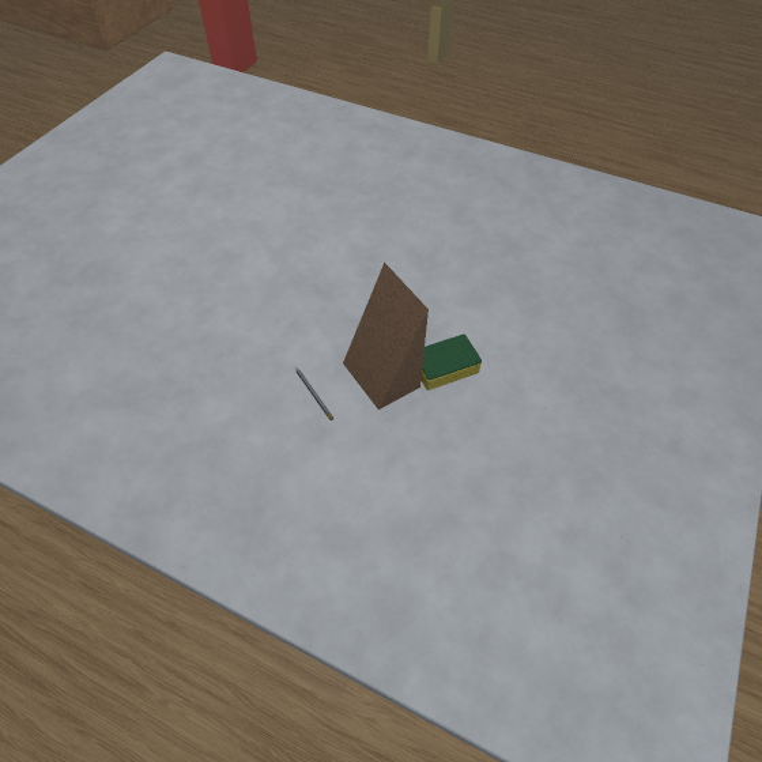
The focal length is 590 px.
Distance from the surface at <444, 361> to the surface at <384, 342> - 4.4 in
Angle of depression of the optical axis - 55°
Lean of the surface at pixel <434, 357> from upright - 90°
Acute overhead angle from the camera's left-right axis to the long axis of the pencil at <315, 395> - 57°
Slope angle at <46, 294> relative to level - 0°
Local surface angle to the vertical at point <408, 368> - 0°
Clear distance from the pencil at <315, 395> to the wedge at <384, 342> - 2.6 in
